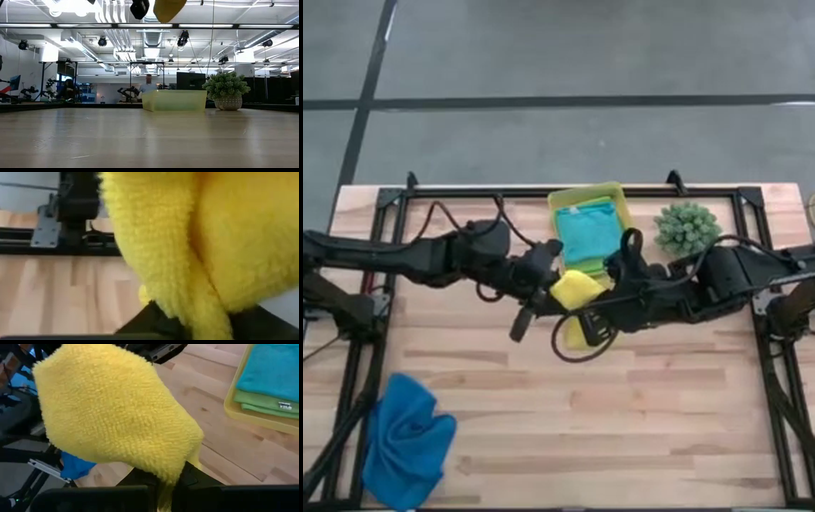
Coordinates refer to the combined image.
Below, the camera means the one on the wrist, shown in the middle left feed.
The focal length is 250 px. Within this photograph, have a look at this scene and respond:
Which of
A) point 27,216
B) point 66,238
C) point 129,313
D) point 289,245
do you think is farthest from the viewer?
point 27,216

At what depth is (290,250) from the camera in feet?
0.21

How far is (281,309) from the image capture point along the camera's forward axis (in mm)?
1825

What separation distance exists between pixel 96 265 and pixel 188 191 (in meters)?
0.51

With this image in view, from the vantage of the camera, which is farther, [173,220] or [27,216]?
[27,216]

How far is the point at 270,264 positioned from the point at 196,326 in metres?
0.03

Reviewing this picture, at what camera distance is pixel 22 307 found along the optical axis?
443mm

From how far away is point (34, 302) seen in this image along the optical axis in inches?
17.92

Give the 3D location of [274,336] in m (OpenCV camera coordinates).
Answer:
(0.029, 0.019, 0.055)

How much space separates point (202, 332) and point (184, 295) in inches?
0.45

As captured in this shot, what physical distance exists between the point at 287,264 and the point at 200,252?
0.086ft

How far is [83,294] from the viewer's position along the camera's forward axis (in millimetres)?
491

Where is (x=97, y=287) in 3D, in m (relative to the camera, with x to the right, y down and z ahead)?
(-0.104, 0.063, 0.512)

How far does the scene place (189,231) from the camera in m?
0.08

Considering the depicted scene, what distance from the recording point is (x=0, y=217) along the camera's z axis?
62.3 cm

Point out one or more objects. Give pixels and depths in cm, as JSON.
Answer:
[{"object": "yellow towel", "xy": [210, 322], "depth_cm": 7.0}]

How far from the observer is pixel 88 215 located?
0.51 metres

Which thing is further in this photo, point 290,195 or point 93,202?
point 93,202
